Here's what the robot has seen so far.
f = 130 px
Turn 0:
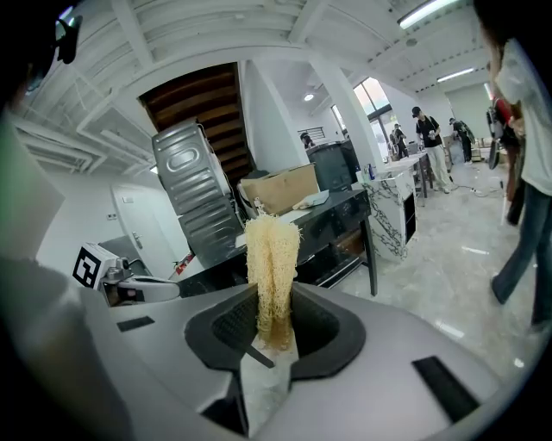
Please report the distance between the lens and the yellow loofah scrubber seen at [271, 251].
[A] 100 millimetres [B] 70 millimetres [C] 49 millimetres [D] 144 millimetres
[A] 100 millimetres
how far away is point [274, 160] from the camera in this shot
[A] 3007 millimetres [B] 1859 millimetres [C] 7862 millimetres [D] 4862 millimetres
[B] 1859 millimetres
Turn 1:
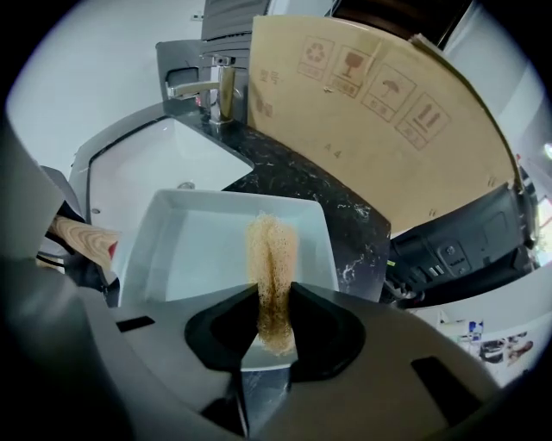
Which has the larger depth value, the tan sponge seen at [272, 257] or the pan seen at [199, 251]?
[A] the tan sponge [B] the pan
[B] the pan
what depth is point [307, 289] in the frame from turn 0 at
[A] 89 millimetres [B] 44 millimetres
[A] 89 millimetres
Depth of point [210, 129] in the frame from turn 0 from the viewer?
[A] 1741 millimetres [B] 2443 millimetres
[A] 1741 millimetres
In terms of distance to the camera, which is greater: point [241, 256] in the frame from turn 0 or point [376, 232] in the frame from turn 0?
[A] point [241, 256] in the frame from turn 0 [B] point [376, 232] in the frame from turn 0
[B] point [376, 232] in the frame from turn 0
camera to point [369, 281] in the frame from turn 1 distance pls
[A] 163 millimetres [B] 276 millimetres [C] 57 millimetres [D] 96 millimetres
[A] 163 millimetres
